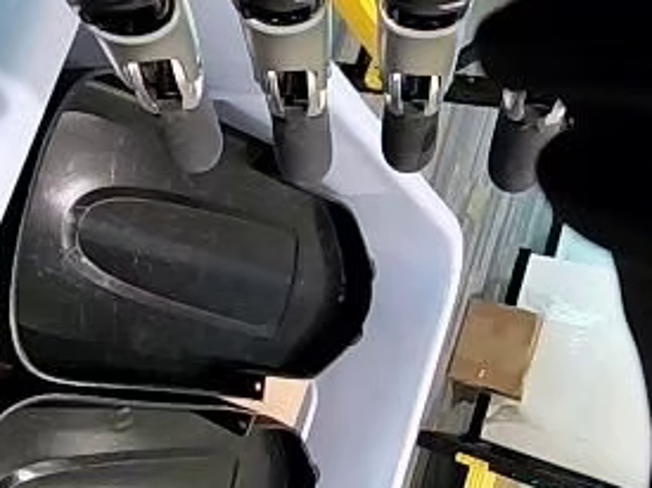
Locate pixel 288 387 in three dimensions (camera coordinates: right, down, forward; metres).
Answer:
(-0.025, 0.095, 0.483)

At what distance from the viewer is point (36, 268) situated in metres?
0.324

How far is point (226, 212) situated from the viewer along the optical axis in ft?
1.344

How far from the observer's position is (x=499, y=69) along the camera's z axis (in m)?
0.070

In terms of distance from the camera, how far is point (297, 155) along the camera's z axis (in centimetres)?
18.9

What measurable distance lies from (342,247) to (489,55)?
0.427 metres

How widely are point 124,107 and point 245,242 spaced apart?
10.8 cm

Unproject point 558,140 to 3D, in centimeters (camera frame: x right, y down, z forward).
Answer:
(2.1, -0.9, 7.0)

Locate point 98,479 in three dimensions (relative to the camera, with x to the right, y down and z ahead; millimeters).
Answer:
(-118, 123, 377)

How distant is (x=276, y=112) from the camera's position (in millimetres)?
180

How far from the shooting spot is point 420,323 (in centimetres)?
57.8

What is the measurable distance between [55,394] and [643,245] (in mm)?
322

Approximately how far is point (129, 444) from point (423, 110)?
0.934 feet

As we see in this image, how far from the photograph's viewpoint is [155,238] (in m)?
0.372

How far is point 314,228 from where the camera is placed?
0.472m

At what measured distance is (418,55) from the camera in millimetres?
158

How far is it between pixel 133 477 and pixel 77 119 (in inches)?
7.53
